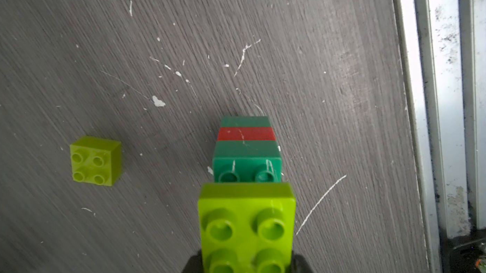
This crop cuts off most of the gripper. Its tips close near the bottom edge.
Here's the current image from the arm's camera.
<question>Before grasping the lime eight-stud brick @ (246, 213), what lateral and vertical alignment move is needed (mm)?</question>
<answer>1 to the right / 37 up</answer>
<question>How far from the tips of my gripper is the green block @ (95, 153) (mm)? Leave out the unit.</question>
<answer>157</answer>
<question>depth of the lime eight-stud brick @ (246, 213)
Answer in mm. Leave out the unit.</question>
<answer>71</answer>
